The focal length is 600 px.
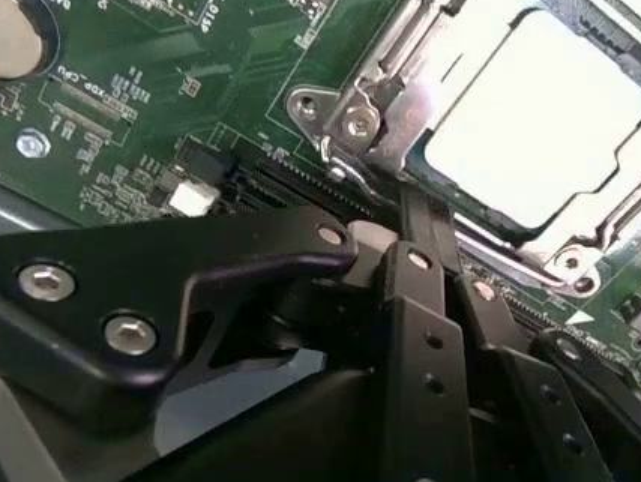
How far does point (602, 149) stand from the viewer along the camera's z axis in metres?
0.14

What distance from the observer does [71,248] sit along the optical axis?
0.08 metres

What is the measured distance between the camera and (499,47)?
0.429ft

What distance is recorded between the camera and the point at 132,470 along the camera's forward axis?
0.07 m

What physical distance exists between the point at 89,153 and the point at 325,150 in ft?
0.20

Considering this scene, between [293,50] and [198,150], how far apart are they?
33 mm

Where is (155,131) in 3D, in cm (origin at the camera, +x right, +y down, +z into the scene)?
(-4.2, -2.8, 15.5)

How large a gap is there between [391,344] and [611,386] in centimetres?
5.1

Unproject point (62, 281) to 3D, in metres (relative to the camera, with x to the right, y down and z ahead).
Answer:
(-0.032, 0.005, 0.076)

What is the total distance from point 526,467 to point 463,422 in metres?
0.01

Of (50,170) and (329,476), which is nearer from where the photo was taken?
(329,476)

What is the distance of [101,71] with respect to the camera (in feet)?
0.48

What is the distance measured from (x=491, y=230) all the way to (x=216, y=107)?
7.9 cm

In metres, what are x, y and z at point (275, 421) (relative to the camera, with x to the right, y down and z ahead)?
(-0.006, 0.023, 0.075)

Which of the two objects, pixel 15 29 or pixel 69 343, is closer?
pixel 69 343

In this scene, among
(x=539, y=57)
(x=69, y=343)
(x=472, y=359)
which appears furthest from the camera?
(x=539, y=57)

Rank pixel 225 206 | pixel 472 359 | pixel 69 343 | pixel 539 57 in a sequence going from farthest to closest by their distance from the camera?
pixel 225 206 → pixel 539 57 → pixel 472 359 → pixel 69 343

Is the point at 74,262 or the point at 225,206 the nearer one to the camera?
the point at 74,262

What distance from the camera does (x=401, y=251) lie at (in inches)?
4.68

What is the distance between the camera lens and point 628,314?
0.17m

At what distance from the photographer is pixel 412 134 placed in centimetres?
14.3

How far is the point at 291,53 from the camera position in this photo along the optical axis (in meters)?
0.14

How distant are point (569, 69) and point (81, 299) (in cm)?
11.3
